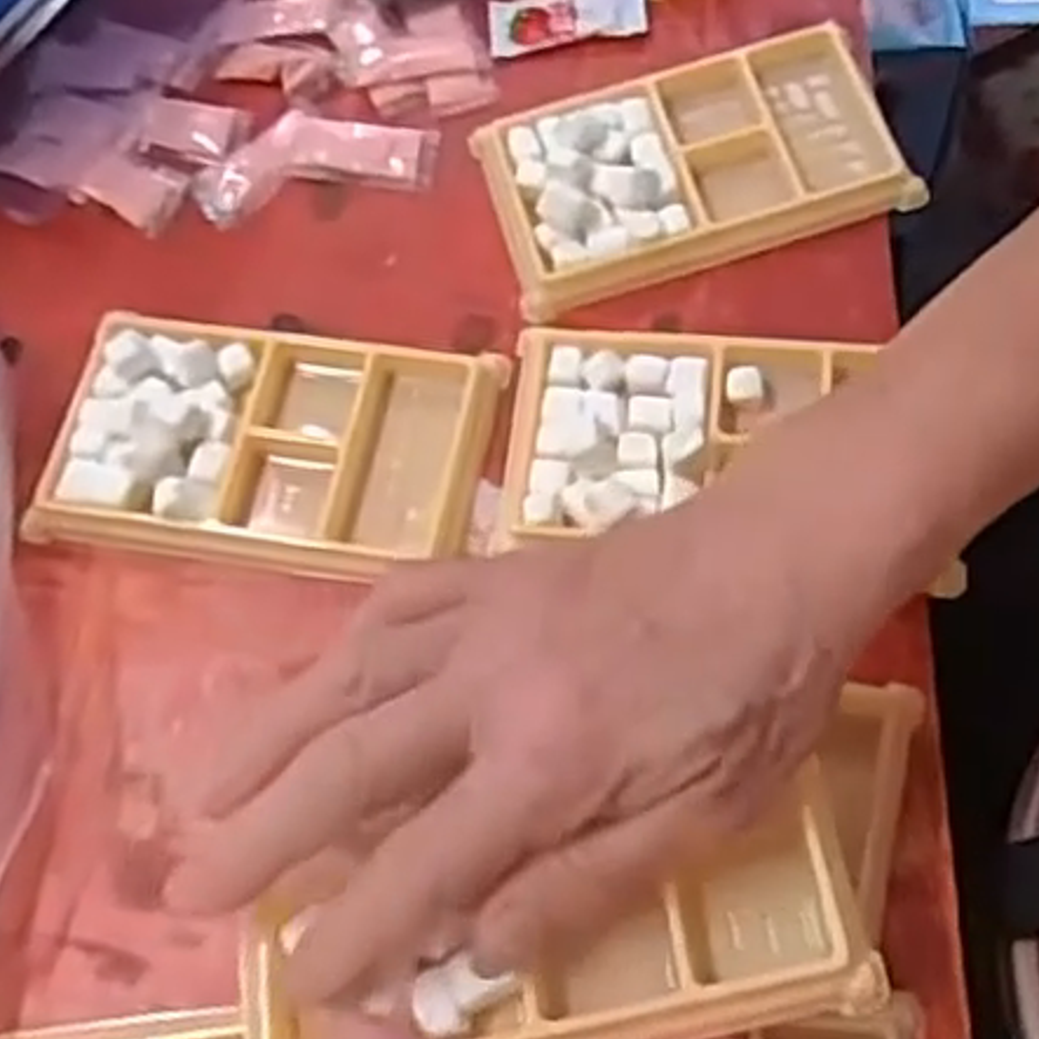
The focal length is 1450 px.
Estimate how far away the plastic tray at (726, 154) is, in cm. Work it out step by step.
Endpoints: (497, 224), (879, 106)
Actual size ≈ 13.5 cm
Size in pixels = √((879 - 497)² + (224 - 106)²) = 400 px
Distance from the camera = focal length × actual size / size in pixels = 1450 × 13.5 / 400 = 48.9 cm
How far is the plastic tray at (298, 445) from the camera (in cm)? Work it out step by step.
Endpoints: (60, 424), (484, 470)
Actual size ≈ 13.2 cm
Size in pixels = √((484 - 60)² + (470 - 424)²) = 426 px
Distance from the camera = focal length × actual size / size in pixels = 1450 × 13.2 / 426 = 44.9 cm
